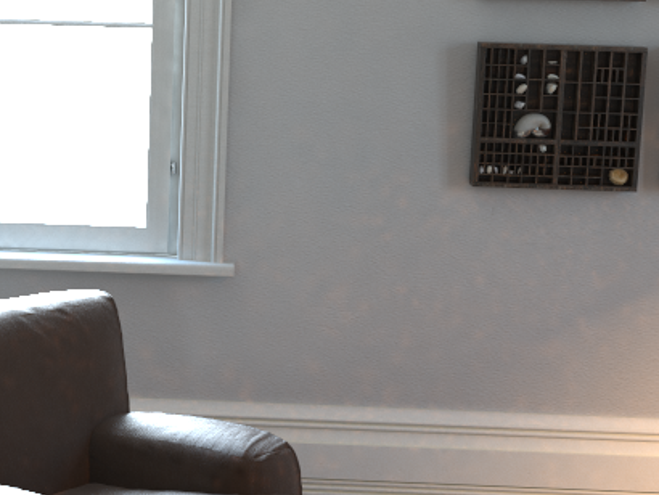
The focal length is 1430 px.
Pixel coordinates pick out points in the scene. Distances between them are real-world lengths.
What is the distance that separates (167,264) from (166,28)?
0.69m

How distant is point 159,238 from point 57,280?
329 mm

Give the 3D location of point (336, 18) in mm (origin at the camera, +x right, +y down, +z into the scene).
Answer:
(21, -661, 4115)

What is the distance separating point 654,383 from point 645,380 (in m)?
0.03

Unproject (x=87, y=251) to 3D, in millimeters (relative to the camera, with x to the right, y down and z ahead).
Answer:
(-721, 14, 4220)

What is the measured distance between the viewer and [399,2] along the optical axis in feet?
13.5

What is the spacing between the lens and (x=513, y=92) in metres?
4.13

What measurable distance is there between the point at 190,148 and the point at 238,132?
0.49 ft

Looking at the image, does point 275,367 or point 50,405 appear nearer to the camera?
point 50,405

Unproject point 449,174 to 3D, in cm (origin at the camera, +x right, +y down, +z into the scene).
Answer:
(34, -22, 422)

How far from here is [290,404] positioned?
4.28m

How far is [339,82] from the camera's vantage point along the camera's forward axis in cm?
414

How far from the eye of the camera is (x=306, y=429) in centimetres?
428

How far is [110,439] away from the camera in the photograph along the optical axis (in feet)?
11.2

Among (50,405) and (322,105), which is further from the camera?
(322,105)

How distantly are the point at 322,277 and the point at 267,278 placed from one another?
16 cm

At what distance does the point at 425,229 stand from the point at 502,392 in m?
0.54

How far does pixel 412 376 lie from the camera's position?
4.30 m

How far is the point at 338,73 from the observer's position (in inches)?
163

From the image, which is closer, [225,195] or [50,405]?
[50,405]

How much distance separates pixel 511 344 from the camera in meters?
4.31
